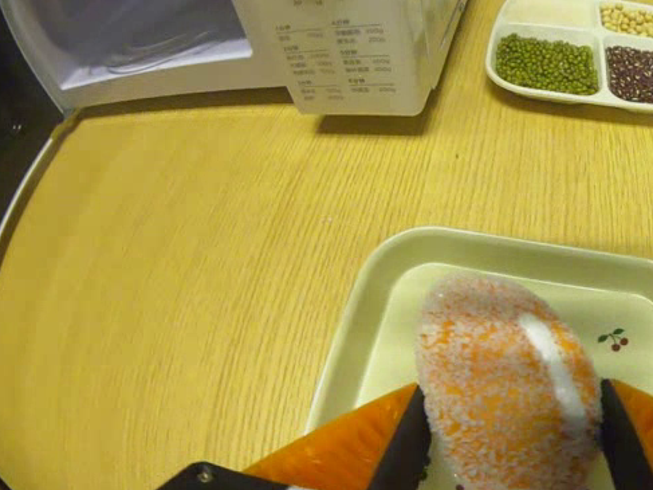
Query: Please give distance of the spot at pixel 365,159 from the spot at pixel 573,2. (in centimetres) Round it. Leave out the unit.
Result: 24
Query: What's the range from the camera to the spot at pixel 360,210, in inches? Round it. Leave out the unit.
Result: 9
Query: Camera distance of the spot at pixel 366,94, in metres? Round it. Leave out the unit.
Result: 0.22
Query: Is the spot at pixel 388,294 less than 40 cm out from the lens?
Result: Yes
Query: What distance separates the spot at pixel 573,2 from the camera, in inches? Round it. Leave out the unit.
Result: 10
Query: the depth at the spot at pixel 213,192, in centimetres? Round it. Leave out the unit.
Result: 27
